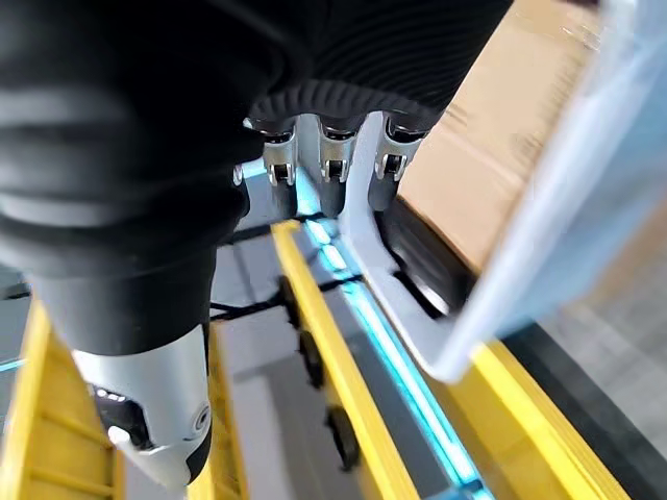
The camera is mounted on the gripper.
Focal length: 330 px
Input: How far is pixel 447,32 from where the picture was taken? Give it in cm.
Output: about 6.6cm
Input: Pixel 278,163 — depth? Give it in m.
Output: about 0.148m
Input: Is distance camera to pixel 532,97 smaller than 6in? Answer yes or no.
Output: no
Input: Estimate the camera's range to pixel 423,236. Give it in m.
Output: about 0.539m
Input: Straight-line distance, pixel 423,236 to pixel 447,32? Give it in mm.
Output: about 496mm
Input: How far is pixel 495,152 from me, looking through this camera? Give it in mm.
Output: about 375mm
